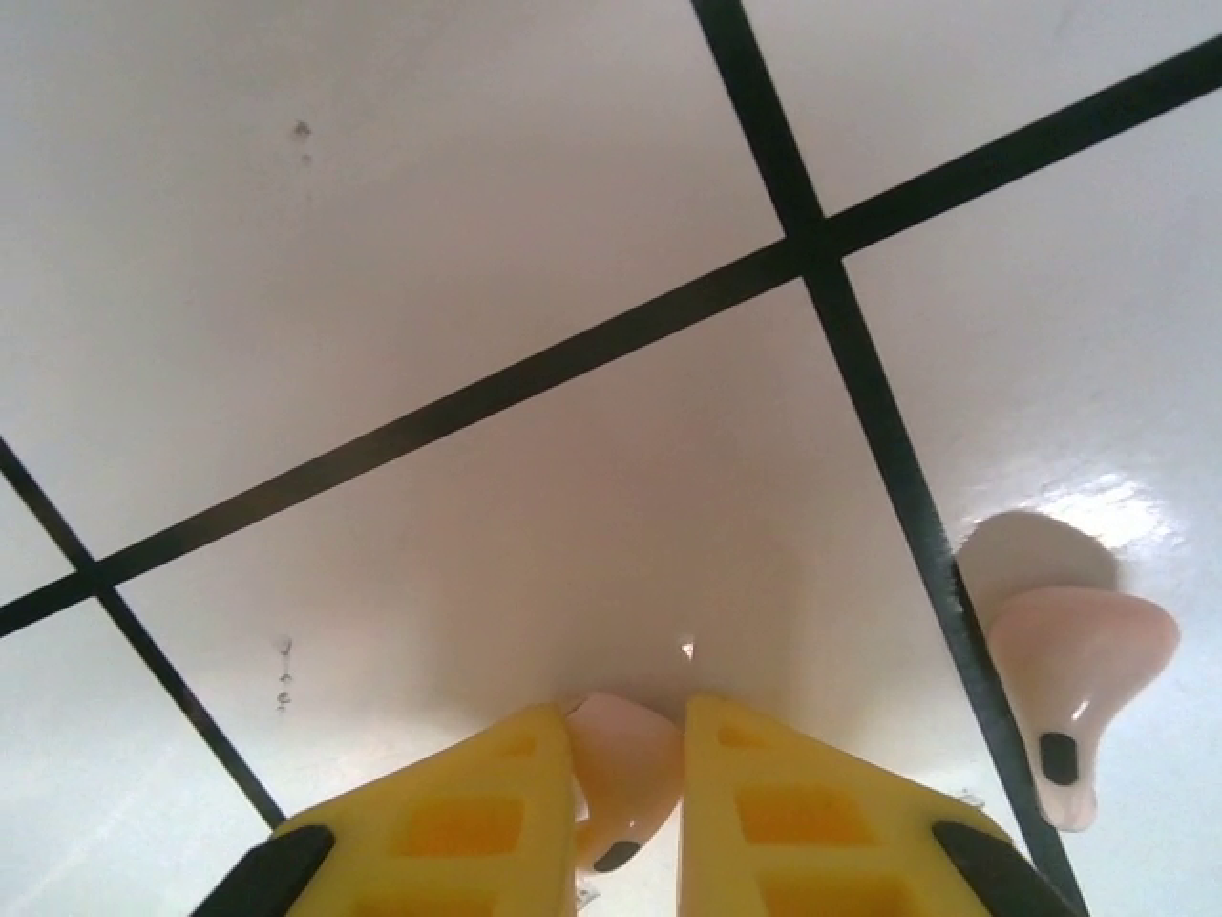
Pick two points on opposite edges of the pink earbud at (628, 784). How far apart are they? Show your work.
Physical size ≈ 1.8 cm
Endpoints: (621, 697), (634, 851)
Apparent size = √((634 − 621)² + (851 − 697)²) = 155 px
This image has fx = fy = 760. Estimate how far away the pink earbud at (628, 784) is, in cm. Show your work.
Depth = focal length × physical size ÷ apparent size = 760 × 1.8 ÷ 155 = 8.8 cm
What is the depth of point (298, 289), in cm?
8.1
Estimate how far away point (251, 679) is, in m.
0.103
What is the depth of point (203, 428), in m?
0.089
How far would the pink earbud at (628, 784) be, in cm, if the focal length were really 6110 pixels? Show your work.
Depth = focal length × physical size ÷ apparent size = 6110 × 1.8 ÷ 155 = 71.0 cm
